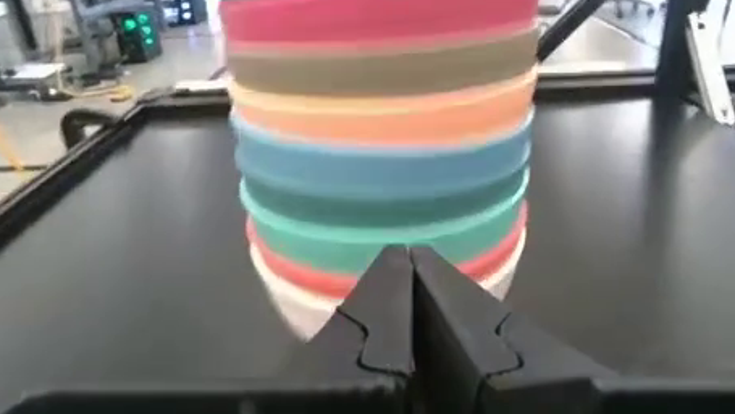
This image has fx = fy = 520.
**How far is pixel (685, 353) from where the picture was taken?**
~295 mm.

**Which object lies further away from the lens, pixel (264, 270) or pixel (556, 329)?**
Pixel (556, 329).

**What depth would a depth sensor at the camera report for pixel (438, 282)?**
~87 mm.

**i need the depth for pixel (532, 288)**
~352 mm.

**between pixel (79, 246) and pixel (399, 65) which is further from camera**
Pixel (79, 246).

